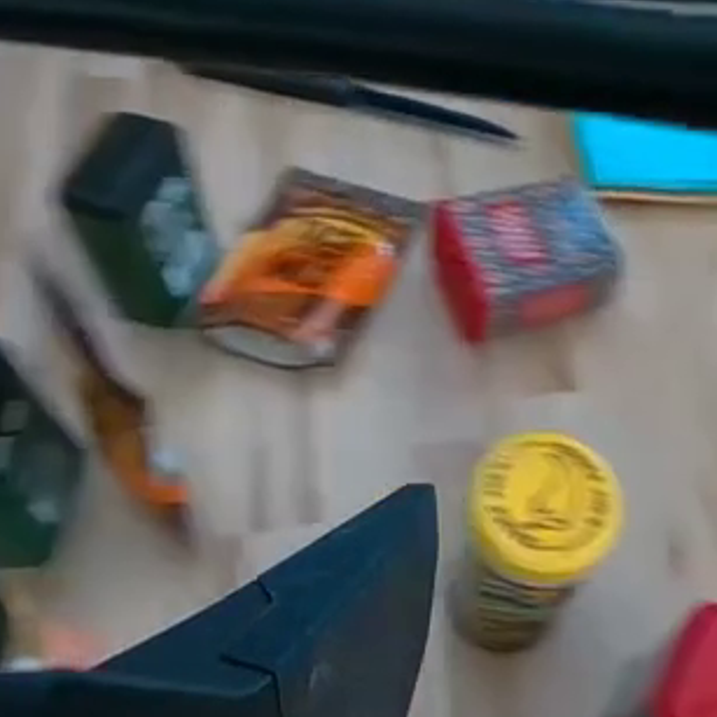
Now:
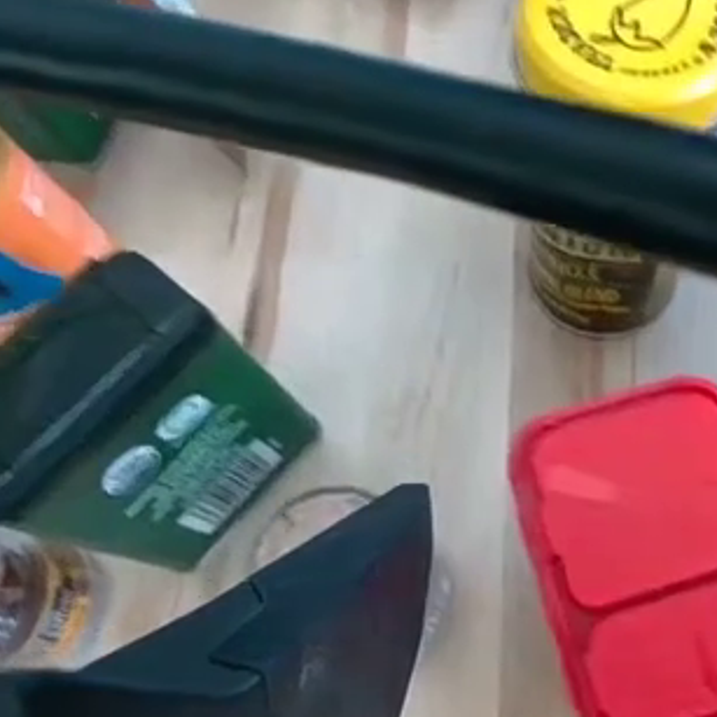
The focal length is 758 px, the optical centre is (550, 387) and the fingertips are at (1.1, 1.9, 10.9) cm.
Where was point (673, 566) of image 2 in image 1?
out of view
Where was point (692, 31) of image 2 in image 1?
[579, 510]
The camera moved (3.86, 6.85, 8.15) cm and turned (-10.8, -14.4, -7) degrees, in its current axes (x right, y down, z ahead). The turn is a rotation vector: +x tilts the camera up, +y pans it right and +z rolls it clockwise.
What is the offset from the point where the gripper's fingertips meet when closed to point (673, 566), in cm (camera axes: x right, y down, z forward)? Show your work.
In image 1: out of view, so can't triangulate
Depth by eye ≈ 13.8 cm
Right of the camera = (x - centre x) · depth / focal length = (673 - 550) · 13.8 / 758 = 2.2 cm
Down from the camera = (y - centre y) · depth / focal length = (566 - 387) · 13.8 / 758 = 3.3 cm
From the fingertips = (right, down, depth) - fingertips = (2.2, 3.3, 13.8) - (1.1, 1.9, 10.9) = (1.1, 1.4, 2.9) cm
Is that point where the fingertips would close? no
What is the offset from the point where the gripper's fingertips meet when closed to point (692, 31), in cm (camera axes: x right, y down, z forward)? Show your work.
In image 1: (579, 510)
Lens distortion: small
With the camera's turn undone = (579, 510) rotated by (10.8, 14.4, 7) degrees = (767, 382)
Parallax in y = 382 - 31 = 351 px
Pixels from centre = 382 - 387 = -5 px
Depth = (focal length · move down - pixels from centre · move ahead) / parallax = (758 · 6.85 - (-5) · 8.15) / 351 = (5192.3 - (-40.75)) / 351 = 5233.05 / 351 = 14.9 cm
Right of the camera = (x - centre x) · depth / focal length = (692 - 550) · 14.9 / 758 = 2.8 cm
Down from the camera = (y - centre y) · depth / focal length = (31 - 387) · 14.9 / 758 = -7.0 cm
From the fingertips = (right, down, depth) - fingertips = (2.8, -7.0, 14.9) - (1.1, 1.9, 10.9) = (1.7, -8.9, 4.0) cm
Is that point where the fingertips would close? no
